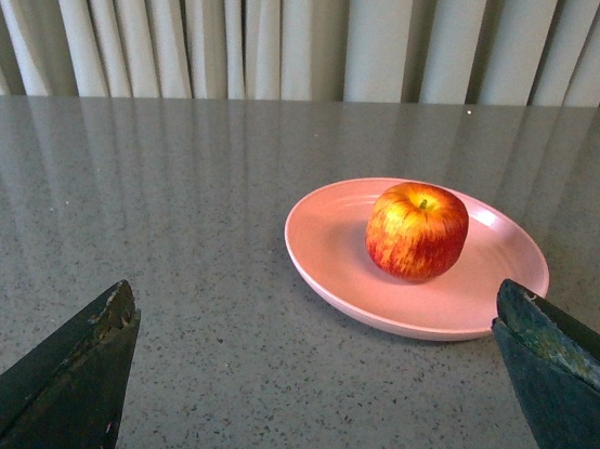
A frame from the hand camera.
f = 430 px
- gripper advance to level with the apple: 16.3 cm
- the apple left-right offset from the jaws: 9.2 cm right
- the plate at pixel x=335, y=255 distance (gripper tips): 25.6 cm
